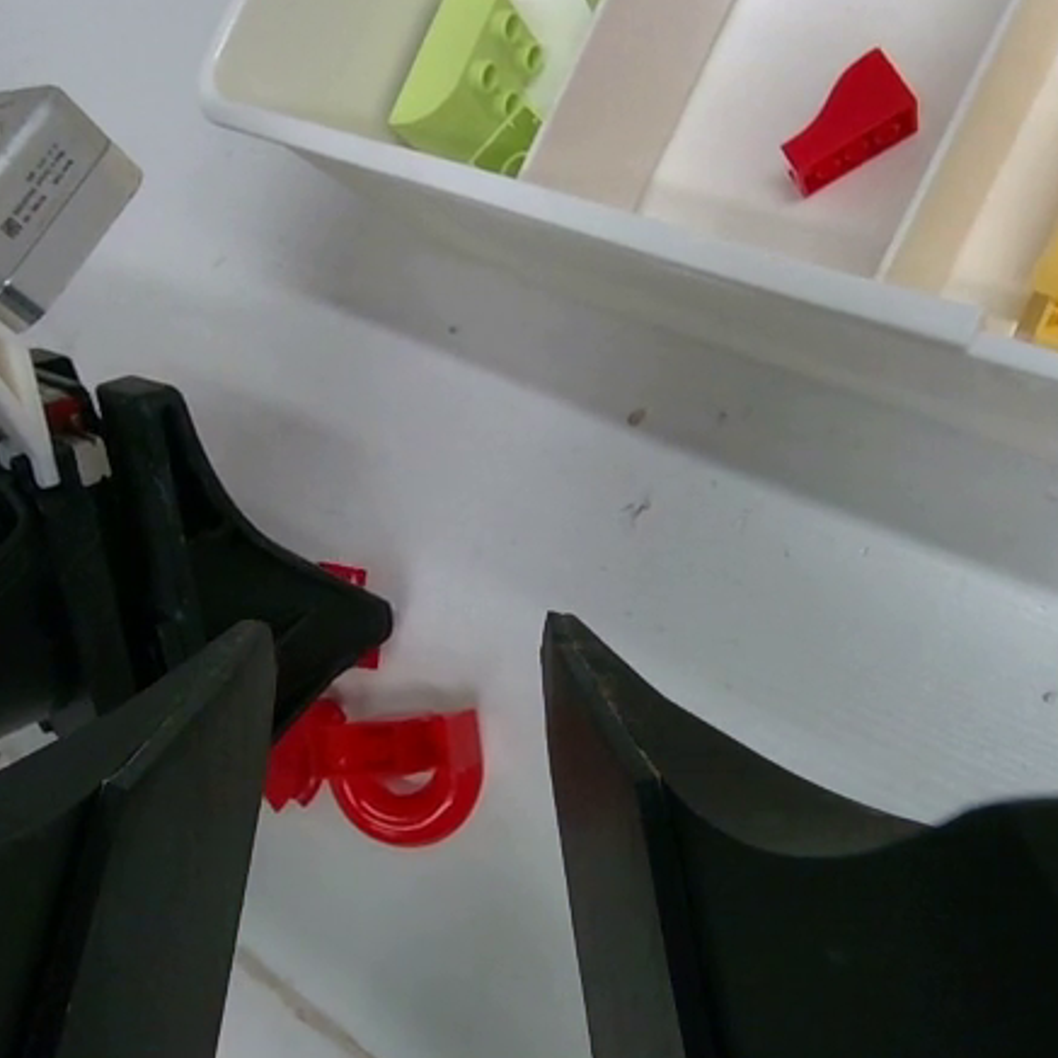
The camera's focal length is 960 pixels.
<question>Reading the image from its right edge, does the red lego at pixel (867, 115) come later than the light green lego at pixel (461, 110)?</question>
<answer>No</answer>
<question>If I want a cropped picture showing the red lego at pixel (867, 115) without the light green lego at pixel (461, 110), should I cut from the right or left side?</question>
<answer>Left</answer>
